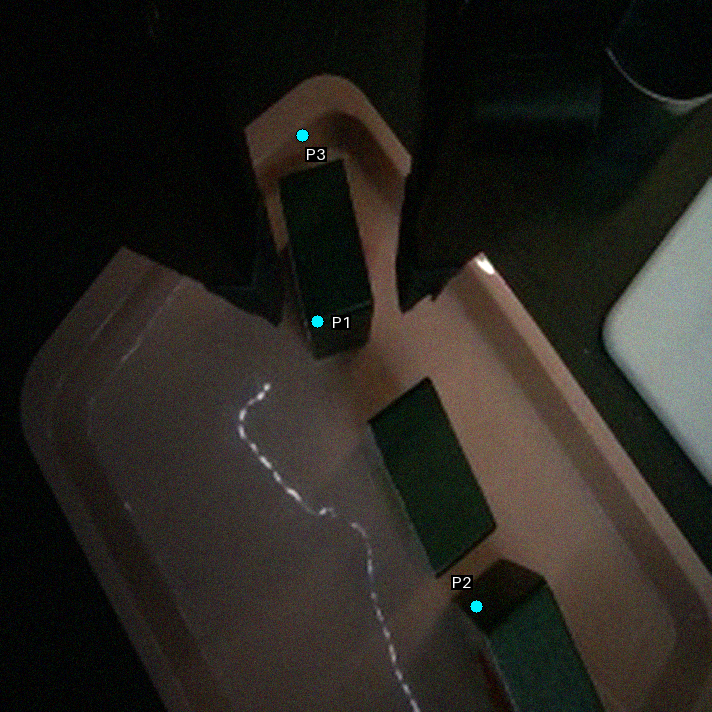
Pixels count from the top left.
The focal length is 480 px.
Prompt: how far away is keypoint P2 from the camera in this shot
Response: 13.7 centimeters.

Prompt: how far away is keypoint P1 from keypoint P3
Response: 6.5 centimeters.

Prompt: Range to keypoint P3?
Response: 17.4 centimeters.

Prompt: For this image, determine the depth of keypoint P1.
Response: 13.8 centimeters.

